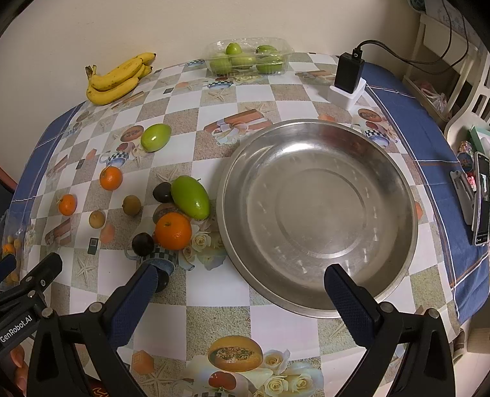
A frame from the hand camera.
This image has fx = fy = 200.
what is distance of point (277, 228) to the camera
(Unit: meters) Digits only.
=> 0.211
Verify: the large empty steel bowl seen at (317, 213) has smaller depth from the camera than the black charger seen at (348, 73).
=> yep
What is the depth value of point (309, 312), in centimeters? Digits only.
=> 14.0
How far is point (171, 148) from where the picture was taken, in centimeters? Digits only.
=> 27.9
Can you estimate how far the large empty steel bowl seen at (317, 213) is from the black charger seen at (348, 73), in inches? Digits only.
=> 9.7
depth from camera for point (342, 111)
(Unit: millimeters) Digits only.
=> 297
